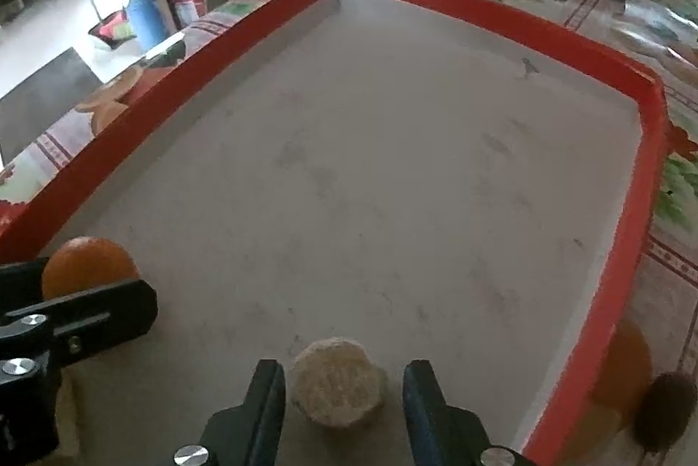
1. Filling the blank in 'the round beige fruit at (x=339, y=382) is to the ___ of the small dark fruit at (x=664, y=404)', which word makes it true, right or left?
left
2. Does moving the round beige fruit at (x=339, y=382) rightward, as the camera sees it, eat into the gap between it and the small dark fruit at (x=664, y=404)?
yes
